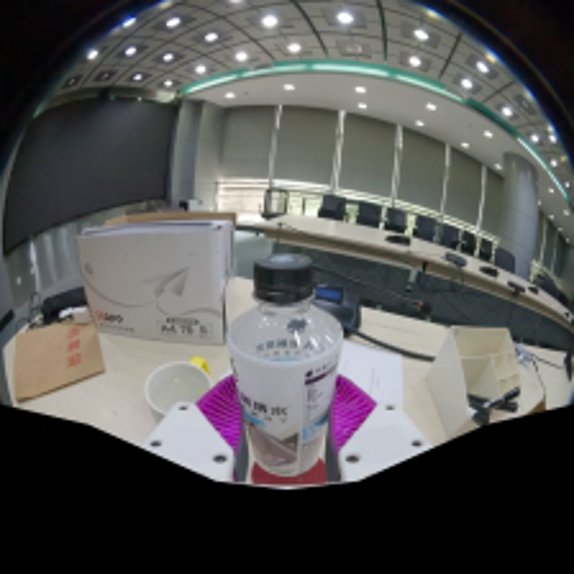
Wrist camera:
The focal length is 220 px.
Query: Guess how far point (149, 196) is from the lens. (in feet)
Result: About 10.7 ft.
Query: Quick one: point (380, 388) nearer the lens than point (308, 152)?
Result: Yes.
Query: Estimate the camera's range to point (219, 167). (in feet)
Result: About 14.6 ft.
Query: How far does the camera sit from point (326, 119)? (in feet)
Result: About 12.5 ft.
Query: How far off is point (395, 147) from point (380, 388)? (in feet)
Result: About 17.1 ft.
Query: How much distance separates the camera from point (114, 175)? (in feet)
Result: About 7.5 ft.
